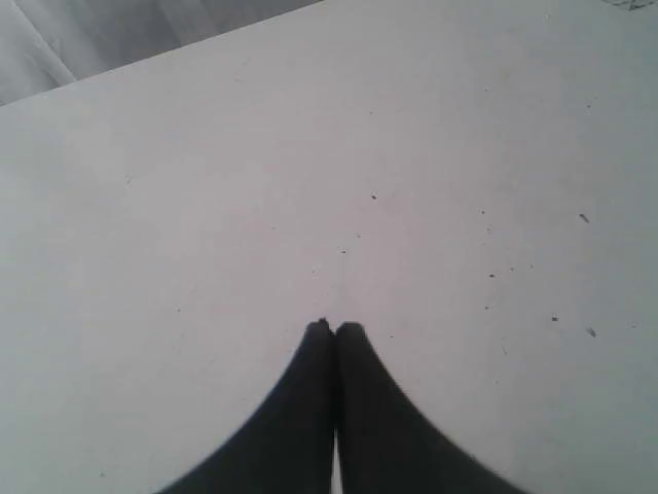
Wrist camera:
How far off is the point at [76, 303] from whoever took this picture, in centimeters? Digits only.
36.6

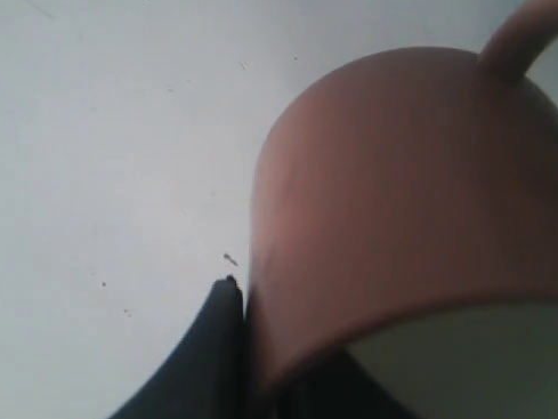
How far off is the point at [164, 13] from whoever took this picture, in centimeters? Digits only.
20.4

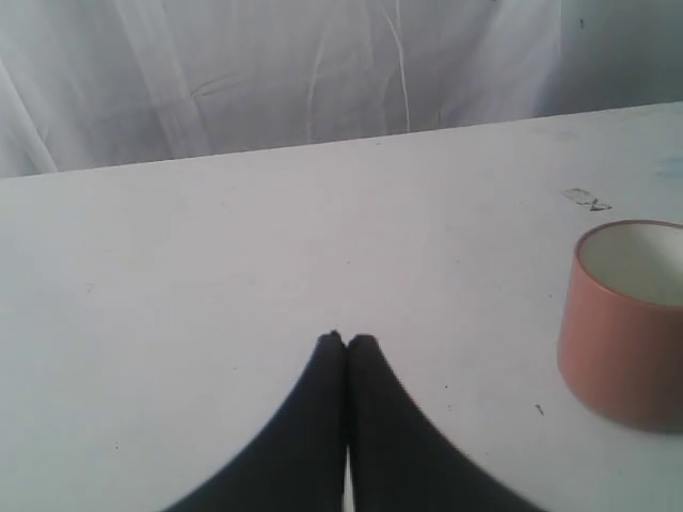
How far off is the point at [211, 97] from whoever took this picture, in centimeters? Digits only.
80.5

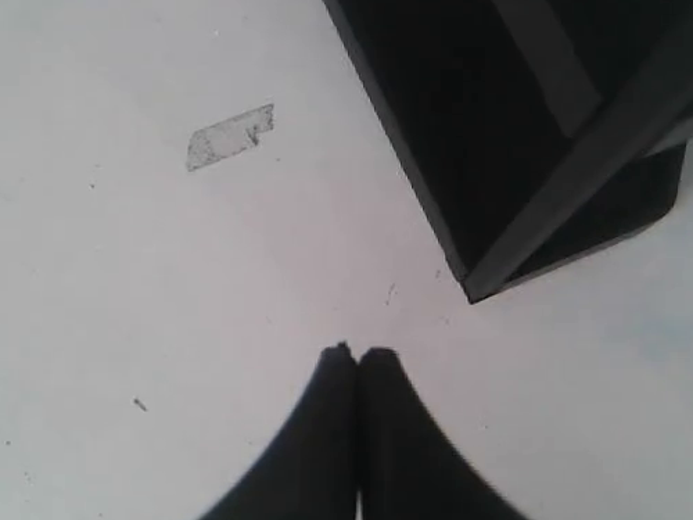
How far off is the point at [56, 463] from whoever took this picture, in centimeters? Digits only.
30.1

